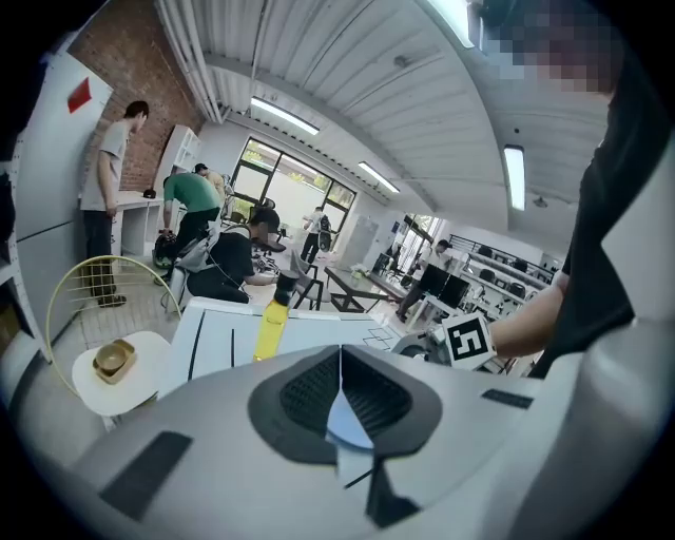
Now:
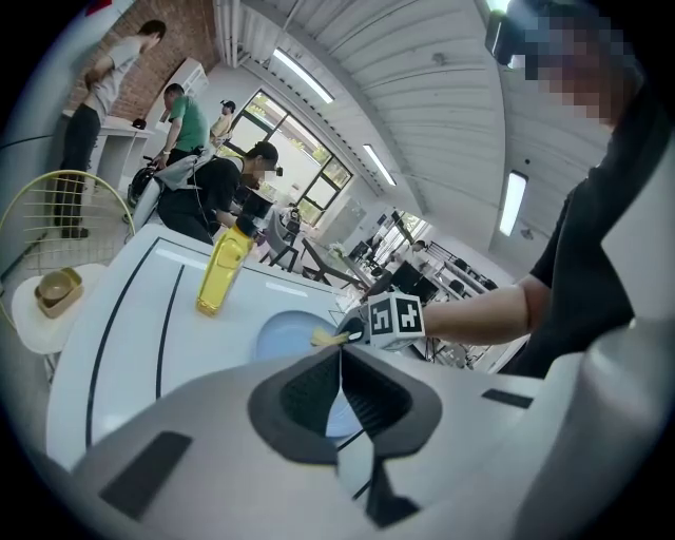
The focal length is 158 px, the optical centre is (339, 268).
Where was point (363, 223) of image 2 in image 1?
[378, 235]
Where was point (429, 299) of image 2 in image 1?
[463, 295]
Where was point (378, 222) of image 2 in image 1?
[392, 230]
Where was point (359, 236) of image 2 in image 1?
[377, 249]
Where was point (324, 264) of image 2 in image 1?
[350, 288]
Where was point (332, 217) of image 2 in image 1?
[347, 238]
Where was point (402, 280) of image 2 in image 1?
[431, 284]
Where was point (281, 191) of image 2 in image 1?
[293, 225]
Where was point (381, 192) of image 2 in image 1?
[387, 201]
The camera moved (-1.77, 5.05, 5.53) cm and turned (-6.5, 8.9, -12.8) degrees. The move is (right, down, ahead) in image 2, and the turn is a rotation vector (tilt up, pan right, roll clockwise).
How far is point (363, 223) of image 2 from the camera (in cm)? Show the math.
Same point in image 1: (378, 235)
Lens distortion: small
Without the rotation = (378, 235) rotated by (6.5, -8.9, 12.8) degrees = (362, 224)
Disparity in x = 362 - 363 = -1 px, too small to triangulate
Depth by eye: about 486.5 cm
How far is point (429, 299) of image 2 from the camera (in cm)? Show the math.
Same point in image 1: (463, 295)
Lens distortion: too large to triangulate
Depth by eye: about 242.4 cm
